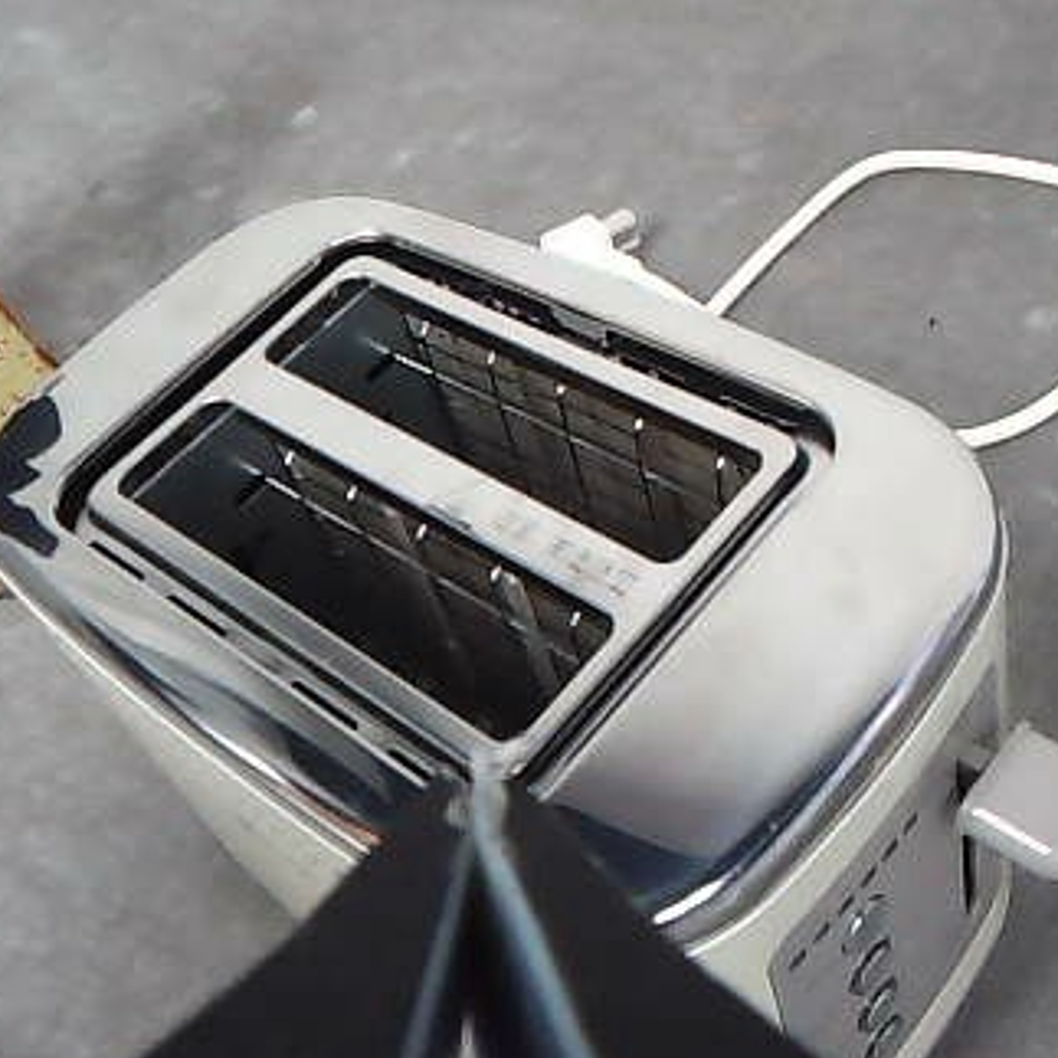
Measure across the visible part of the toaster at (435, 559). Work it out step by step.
Real size ≈ 29.4 cm
Edges: (79, 347), (1011, 901)
Size in pixels = sqrt((1011 - 79)^2 + (901 - 347)^2) = 1084 px
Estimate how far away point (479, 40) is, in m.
0.810
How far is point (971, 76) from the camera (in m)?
0.682
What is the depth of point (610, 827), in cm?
27.6
